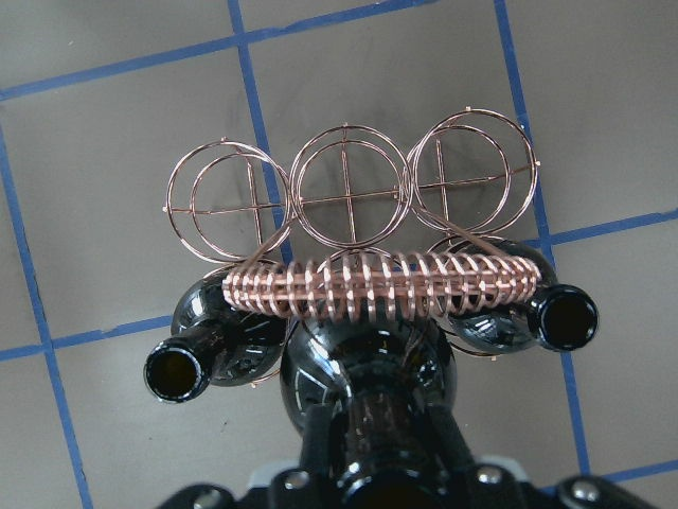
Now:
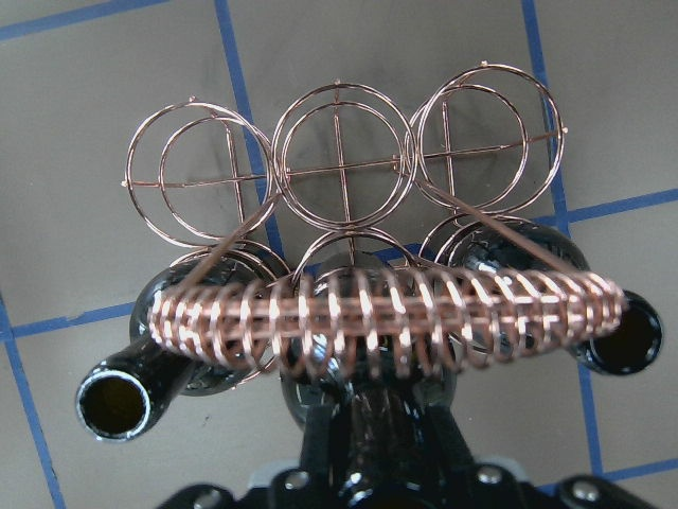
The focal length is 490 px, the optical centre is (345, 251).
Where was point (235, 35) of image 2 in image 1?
[256, 84]
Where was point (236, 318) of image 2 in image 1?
[282, 286]
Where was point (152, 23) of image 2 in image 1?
[185, 74]
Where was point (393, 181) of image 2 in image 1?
[393, 208]
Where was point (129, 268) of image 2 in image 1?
[159, 286]
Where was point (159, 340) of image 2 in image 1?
[230, 301]
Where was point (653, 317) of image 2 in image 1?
[590, 304]
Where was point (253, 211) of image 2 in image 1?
[271, 234]
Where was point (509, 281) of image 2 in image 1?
[461, 261]
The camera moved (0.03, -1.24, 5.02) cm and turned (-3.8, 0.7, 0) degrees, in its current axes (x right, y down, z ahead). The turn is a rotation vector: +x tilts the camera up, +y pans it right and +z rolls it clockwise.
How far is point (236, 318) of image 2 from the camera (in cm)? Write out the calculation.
Same point in image 1: (282, 286)
Lens distortion: small
Corrected for the turn = (282, 286) rotated by (3.8, -0.7, 0) degrees = (276, 253)
Disparity in y = 253 - 318 = -65 px
Pixels from centre = 253 - 251 = 2 px
Depth = (focal length * move down - pixels from centre * move ahead) / disparity = (490 * (-1.24) - 2 * 5.02) / (-65) = (-607.6 - 10.04) / (-65) = -617.64 / (-65) = 9.5 cm
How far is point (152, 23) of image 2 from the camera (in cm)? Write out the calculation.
Same point in image 1: (185, 74)
Lens distortion: small
Corrected for the turn = (185, 74) rotated by (3.8, -0.7, 0) degrees = (174, 35)
Disparity in x = 174 - 152 = 22 px
Pixels from centre = 174 - 345 = -171 px
Depth = (focal length * move right - pixels from centre * move ahead) / disparity = (490 * 0.03 - (-171) * 5.02) / 22 = (14.7 - (-858.42)) / 22 = 873.12 / 22 = 39.7 cm
